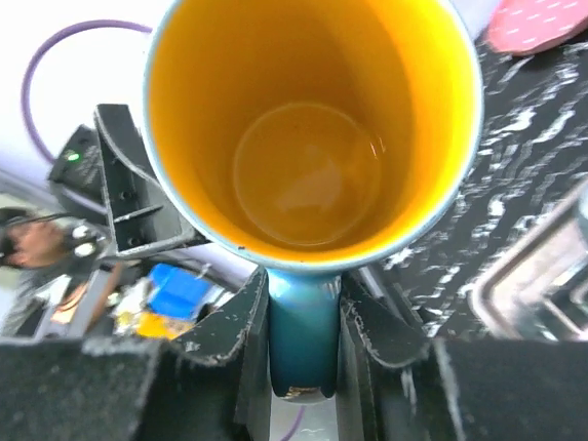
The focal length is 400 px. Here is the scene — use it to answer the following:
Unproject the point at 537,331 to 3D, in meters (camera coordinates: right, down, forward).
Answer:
(0.256, 0.117, 0.411)

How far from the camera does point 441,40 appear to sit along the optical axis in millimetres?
98

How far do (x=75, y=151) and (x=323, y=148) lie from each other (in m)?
0.25

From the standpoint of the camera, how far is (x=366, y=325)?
0.280 feet

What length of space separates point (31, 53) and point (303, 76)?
2.245 feet

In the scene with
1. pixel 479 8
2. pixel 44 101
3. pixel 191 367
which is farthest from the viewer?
pixel 479 8

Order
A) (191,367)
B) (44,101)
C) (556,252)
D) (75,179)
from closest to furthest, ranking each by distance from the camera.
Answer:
(191,367) → (75,179) → (556,252) → (44,101)

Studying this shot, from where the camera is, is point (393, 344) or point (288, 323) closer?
point (393, 344)

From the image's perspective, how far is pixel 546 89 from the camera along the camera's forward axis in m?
0.54

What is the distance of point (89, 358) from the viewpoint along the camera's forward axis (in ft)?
0.11

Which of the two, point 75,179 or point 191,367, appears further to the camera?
point 75,179

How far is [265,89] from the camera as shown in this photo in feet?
0.46

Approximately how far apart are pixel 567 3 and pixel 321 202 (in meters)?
0.65

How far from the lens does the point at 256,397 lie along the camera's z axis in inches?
3.63

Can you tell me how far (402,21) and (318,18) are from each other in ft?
0.08

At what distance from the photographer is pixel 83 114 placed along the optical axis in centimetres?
69.6

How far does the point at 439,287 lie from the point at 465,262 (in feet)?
0.16

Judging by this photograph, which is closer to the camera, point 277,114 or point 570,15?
point 277,114

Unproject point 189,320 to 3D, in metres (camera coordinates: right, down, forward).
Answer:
(-0.281, 0.269, 1.094)

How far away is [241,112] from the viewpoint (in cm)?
14.0

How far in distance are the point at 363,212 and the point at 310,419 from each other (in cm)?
54.3

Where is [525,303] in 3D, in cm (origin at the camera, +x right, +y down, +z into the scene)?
(25.7, 9.2, 43.3)

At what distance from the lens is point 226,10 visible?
103mm
